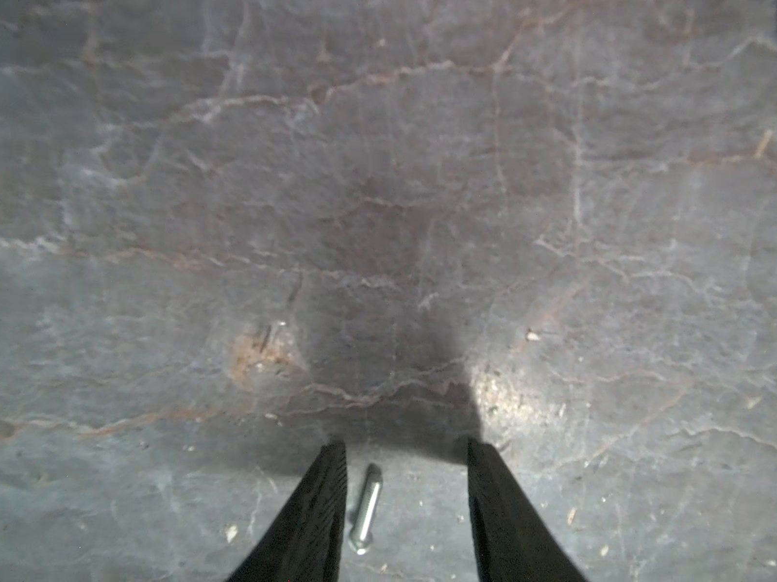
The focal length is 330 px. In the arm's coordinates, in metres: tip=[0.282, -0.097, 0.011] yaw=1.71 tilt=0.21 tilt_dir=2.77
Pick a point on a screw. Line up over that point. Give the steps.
Screw: at (361, 538)
Where the gripper would land: (402, 461)
Gap right in the picture ≈ -0.013 m
Gap up in the picture ≈ -0.026 m
Picture right, in the arm's axes = (cos(yaw), sin(yaw)) = (cos(1.71), sin(1.71)) = (-0.139, 0.990)
Picture up, in the arm's axes = (-sin(yaw), cos(yaw)) = (-0.990, -0.139)
Move = gap right * picture right + gap up * picture up = -0.013 * (-0.139, 0.990) + (-0.026) * (-0.990, -0.139) = (0.028, -0.009) m
New position = tip + move = (0.282, -0.097) + (0.028, -0.009) = (0.310, -0.106) m
Distance to move = sqrt(0.028^2 + (-0.009)^2) = 0.029 m
Lined up to begin with (within 0.02 m)? 0.029 >= 0.02, so no
